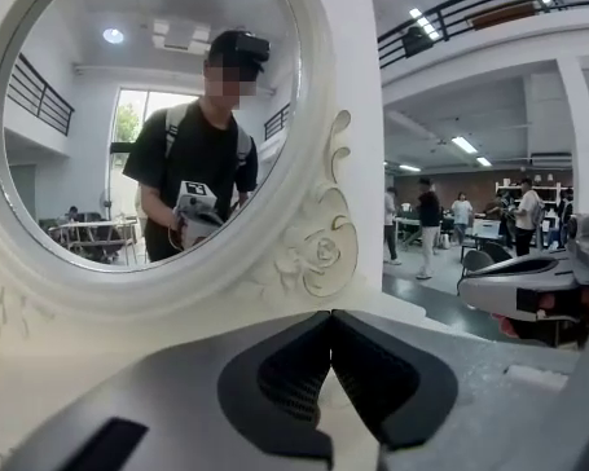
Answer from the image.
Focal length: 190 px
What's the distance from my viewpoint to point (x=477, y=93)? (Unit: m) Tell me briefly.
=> About 1.403m.
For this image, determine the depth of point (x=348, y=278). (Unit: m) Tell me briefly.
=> Its depth is about 0.326m.
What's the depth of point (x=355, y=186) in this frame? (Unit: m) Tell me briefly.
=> It's about 0.362m away.
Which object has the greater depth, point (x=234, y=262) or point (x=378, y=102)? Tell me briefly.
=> Point (x=378, y=102) is further away.
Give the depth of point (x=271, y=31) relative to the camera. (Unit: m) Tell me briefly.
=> About 0.208m from the camera.
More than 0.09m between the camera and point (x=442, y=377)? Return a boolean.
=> False
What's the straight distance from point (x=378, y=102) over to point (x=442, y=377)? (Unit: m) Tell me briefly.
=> Somewhere around 0.508m.
